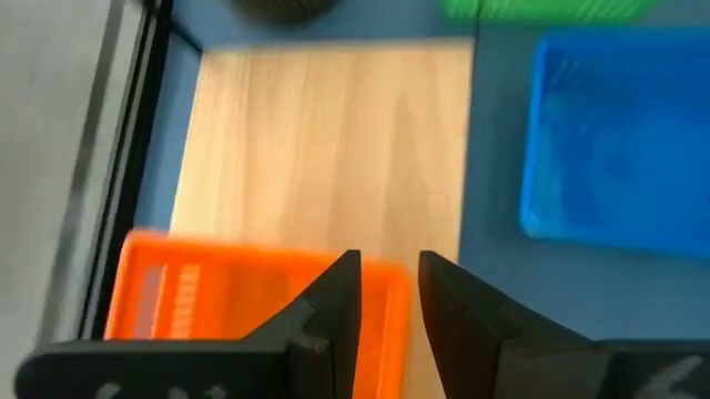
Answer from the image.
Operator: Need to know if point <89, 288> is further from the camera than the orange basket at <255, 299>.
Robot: yes
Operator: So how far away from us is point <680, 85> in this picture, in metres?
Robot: 0.219 m
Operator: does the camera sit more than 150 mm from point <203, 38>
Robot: yes
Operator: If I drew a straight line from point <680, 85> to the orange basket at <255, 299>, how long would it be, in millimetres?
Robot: 299 mm
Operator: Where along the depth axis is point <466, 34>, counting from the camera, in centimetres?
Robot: 27.6 cm
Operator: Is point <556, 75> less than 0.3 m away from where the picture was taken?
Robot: yes
